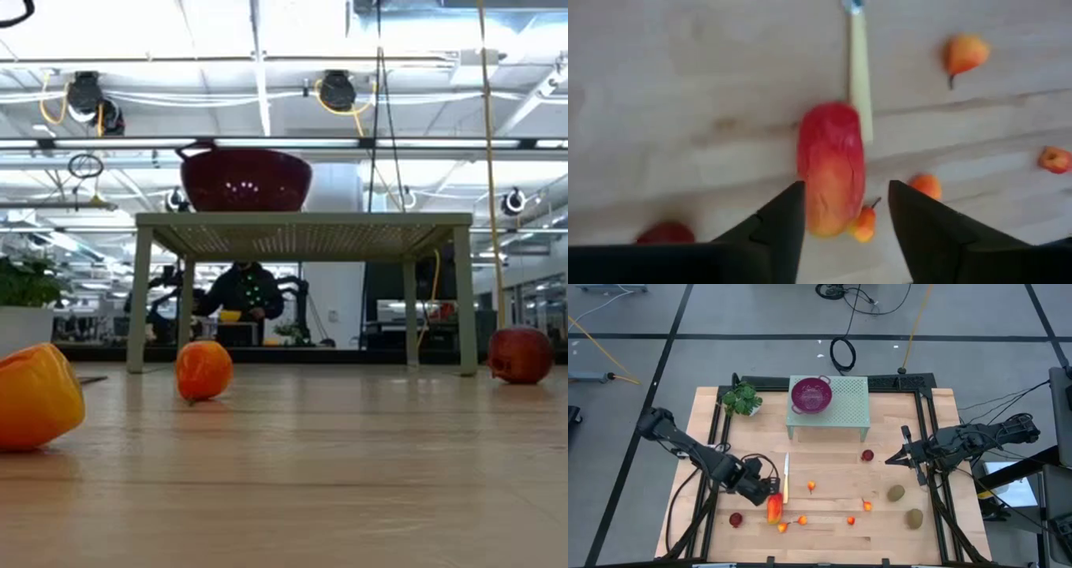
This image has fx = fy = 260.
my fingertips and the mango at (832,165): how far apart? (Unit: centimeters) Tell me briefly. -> 7.7 cm.
